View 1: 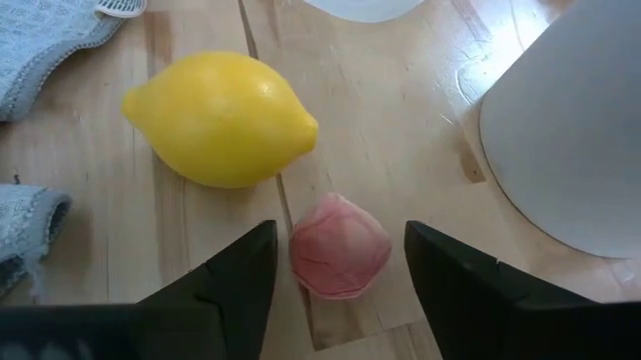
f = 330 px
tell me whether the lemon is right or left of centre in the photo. left
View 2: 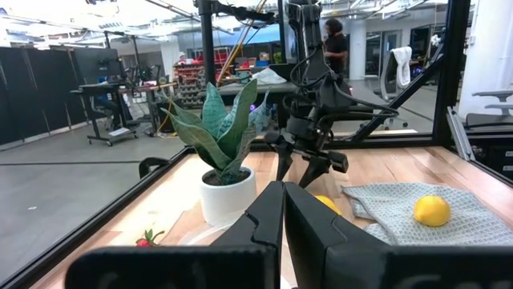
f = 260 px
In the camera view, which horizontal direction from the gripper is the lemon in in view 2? right
